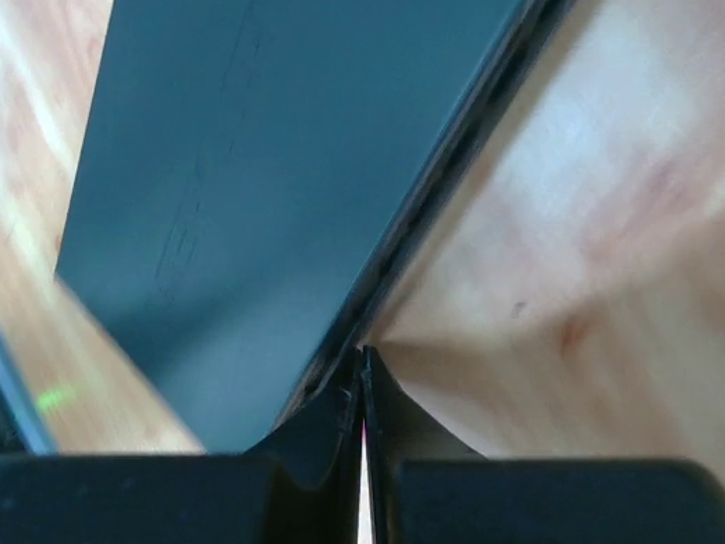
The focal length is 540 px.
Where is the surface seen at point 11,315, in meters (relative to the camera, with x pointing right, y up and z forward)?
(-0.173, -0.021, 0.265)

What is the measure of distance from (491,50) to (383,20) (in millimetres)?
24

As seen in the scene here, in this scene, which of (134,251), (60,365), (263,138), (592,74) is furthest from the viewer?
(60,365)

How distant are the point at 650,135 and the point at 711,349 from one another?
0.044m

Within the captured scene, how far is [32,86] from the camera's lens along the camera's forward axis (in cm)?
21.5

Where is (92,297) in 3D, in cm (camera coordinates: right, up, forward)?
(-9.0, -0.8, 17.9)

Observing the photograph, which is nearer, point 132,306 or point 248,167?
point 248,167

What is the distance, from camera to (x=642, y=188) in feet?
0.348

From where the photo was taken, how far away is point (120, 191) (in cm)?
16.1

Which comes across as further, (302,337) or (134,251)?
(134,251)

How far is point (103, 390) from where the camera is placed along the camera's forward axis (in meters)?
0.233

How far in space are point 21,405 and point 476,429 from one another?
25.3cm

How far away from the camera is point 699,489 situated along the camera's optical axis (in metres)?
0.032

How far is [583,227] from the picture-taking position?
113 millimetres

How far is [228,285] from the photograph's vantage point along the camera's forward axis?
0.479ft

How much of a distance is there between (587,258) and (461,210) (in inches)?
1.20

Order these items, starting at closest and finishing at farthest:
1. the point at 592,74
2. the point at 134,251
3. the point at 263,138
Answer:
the point at 592,74 → the point at 263,138 → the point at 134,251

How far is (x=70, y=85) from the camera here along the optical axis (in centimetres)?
20.1

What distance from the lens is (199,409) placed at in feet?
0.534

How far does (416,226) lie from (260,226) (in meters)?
0.039

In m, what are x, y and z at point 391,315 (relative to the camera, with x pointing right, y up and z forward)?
(0.008, -0.012, 0.144)

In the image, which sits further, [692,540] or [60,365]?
[60,365]

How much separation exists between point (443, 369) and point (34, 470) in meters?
0.114
